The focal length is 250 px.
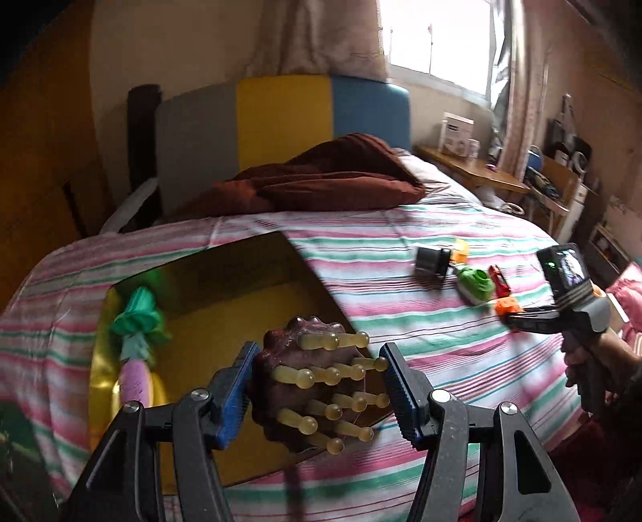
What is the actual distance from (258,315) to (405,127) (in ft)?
3.440

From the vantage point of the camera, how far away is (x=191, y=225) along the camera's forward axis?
45.7 cm

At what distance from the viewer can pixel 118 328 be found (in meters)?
0.239

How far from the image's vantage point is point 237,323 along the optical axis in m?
0.286

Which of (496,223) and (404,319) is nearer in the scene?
(404,319)

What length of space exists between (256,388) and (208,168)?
39.11 inches

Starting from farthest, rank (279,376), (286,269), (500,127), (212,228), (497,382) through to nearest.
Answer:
(500,127), (212,228), (286,269), (497,382), (279,376)

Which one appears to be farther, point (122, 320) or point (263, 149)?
point (263, 149)

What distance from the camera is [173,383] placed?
0.719 feet

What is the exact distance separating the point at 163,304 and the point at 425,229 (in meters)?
0.502

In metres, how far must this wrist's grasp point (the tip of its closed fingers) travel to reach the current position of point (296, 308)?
0.176

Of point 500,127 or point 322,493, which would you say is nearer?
point 322,493

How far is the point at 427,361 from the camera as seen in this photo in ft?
0.820

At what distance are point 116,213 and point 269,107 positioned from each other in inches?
26.79

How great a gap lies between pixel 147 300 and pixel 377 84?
3.645 ft

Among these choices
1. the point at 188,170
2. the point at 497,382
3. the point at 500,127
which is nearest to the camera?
the point at 497,382

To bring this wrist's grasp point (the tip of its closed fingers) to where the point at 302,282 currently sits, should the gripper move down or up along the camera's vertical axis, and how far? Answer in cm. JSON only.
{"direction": "up", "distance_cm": 3.3}

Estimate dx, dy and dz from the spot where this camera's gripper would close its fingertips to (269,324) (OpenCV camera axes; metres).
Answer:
(-0.059, 0.017, 0.156)

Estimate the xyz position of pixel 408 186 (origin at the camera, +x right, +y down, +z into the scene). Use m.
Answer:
(0.201, -0.210, 0.497)

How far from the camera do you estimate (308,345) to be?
0.099 m

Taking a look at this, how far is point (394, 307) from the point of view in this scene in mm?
312

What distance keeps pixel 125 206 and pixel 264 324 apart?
751mm

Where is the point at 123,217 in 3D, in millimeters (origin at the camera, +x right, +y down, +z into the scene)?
(-632, -207, 593)

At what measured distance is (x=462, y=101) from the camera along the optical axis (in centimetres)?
104.6

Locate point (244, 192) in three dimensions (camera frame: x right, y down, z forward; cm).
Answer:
(-15.5, -18.5, 47.9)

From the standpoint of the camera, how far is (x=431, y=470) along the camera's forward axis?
0.042 m

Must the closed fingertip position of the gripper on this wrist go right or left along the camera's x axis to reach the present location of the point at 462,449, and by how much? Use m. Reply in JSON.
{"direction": "right", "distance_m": 0.038}
